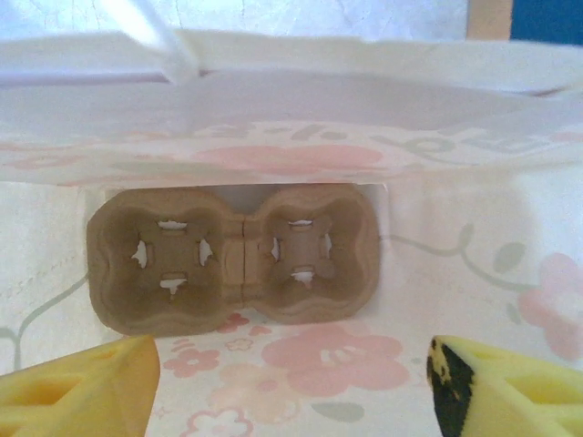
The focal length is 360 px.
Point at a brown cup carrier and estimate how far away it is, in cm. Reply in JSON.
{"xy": [298, 259], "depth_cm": 32.2}
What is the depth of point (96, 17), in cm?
26.5
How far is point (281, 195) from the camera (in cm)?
26.7
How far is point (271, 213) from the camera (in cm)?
27.0
